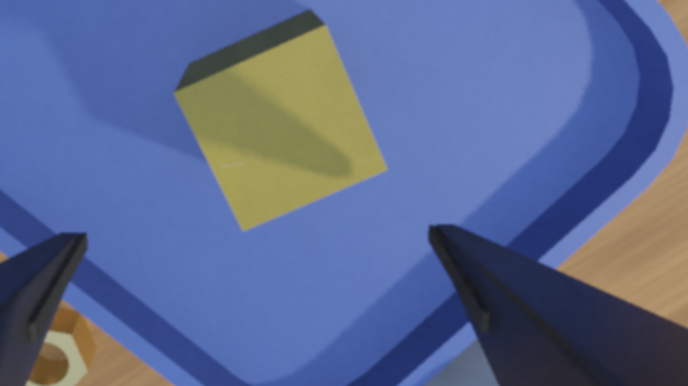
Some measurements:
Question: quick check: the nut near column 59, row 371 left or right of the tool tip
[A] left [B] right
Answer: [A]

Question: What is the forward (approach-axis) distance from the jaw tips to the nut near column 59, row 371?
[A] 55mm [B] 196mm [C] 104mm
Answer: [A]

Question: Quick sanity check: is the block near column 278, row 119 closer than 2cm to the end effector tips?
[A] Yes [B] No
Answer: [B]

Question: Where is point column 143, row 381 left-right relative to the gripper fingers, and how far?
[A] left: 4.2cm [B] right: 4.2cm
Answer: [A]

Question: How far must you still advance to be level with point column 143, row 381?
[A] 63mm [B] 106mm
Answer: [A]

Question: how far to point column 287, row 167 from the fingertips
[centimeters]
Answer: 2.2cm

